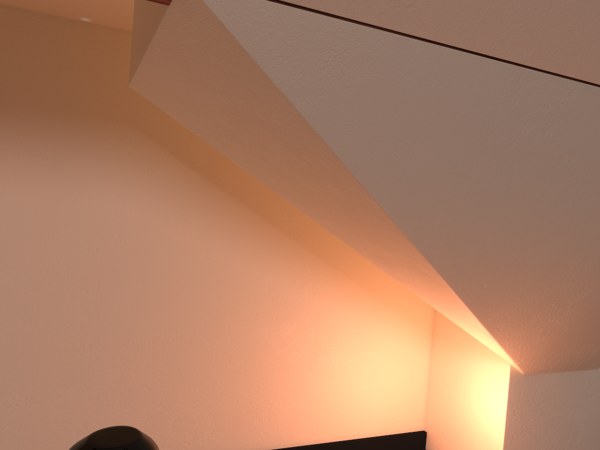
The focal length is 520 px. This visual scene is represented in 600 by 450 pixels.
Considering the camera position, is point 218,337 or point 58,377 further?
point 218,337

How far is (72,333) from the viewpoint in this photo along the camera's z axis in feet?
6.83

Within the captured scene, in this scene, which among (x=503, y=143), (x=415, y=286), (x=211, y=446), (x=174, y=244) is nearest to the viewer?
(x=503, y=143)

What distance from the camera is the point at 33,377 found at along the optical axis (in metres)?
2.04

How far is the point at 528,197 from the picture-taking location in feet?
4.99

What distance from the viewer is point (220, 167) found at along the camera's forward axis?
7.51ft

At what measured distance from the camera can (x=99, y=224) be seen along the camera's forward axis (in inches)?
82.3

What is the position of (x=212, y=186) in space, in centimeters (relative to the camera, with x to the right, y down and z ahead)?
(-38, -26, 228)

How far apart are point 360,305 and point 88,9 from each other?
1755 mm

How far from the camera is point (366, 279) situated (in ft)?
8.64

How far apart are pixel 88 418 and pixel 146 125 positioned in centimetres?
123

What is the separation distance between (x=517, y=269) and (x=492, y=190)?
0.43m

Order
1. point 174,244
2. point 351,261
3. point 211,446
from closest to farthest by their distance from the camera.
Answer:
1. point 174,244
2. point 211,446
3. point 351,261

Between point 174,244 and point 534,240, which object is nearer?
point 534,240

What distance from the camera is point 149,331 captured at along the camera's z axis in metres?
2.21

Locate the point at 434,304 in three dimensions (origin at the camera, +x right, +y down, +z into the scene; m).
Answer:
(0.53, 0.23, 2.06)

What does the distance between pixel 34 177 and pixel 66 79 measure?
401 mm

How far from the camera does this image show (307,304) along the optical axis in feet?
8.22

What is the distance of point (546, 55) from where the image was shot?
119 centimetres

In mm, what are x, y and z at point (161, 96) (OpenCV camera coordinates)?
(-407, -437, 1524)

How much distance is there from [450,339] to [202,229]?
4.60 ft

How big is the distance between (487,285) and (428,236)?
0.41 metres

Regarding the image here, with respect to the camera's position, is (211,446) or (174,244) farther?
(211,446)
